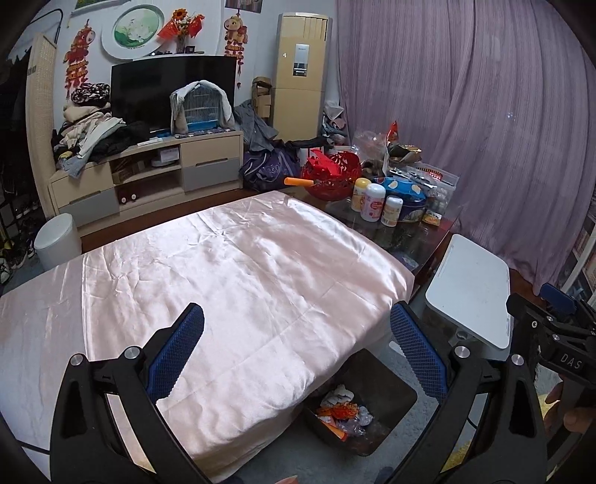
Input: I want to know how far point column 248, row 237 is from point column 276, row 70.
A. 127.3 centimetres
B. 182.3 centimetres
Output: B
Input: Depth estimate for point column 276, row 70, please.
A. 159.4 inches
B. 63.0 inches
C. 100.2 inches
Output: B
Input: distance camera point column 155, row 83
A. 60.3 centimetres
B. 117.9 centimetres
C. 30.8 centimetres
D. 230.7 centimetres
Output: B
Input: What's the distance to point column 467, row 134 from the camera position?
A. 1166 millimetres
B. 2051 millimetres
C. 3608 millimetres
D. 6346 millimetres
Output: A
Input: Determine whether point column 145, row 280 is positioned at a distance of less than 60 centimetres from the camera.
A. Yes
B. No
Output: A
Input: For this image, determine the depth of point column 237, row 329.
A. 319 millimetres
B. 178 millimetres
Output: A
